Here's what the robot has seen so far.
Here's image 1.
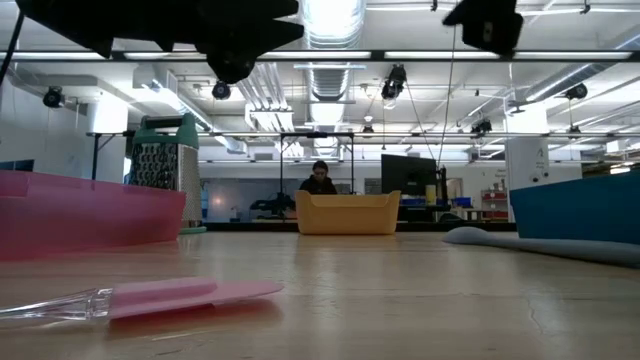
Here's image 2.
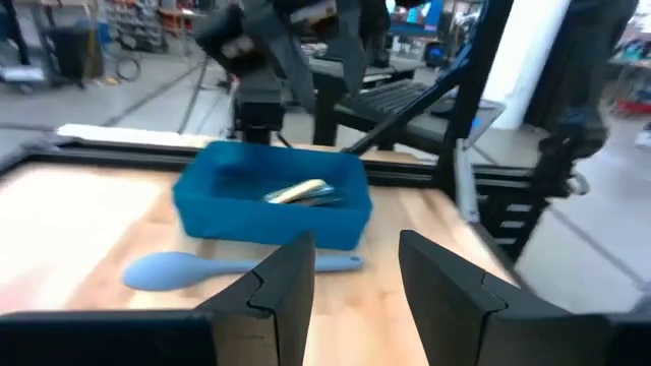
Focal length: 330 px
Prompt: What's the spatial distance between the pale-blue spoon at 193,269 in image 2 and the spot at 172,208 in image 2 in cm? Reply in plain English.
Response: Around 14.7 centimeters, point to point.

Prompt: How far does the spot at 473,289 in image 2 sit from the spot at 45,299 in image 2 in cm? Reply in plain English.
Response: Straight line: 40.7 centimeters.

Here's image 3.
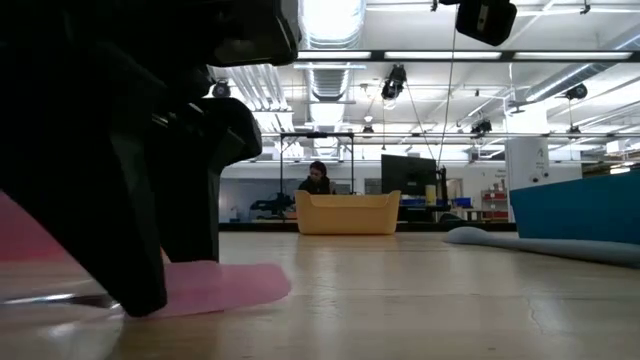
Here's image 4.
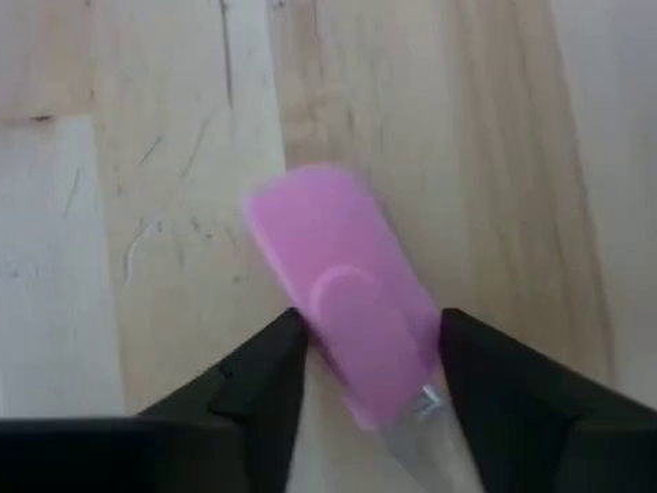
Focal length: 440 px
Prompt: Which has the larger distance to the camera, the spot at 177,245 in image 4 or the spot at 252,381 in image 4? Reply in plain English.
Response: The spot at 177,245 in image 4, it's more distant.

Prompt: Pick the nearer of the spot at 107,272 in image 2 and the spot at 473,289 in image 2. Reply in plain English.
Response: Going with the spot at 473,289 in image 2.

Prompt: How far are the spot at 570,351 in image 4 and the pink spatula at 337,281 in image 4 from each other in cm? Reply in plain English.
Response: I'd say 6.2 centimeters.

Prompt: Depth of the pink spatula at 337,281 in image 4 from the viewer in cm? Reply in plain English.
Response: Roughly 9.9 centimeters.

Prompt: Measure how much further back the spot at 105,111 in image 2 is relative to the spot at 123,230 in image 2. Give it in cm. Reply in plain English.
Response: 262.4 centimeters behind.

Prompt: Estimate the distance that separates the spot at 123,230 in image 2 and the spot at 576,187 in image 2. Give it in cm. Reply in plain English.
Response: Just about 84.6 centimeters.

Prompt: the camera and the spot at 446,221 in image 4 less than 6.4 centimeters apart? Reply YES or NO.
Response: NO

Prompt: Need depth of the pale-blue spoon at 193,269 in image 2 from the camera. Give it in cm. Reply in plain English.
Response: Roughly 36.7 centimeters.

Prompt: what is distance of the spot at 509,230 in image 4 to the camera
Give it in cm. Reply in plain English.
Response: I'd say 10.8 centimeters.

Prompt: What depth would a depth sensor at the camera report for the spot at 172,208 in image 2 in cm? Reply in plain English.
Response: It's about 47.7 centimeters away.

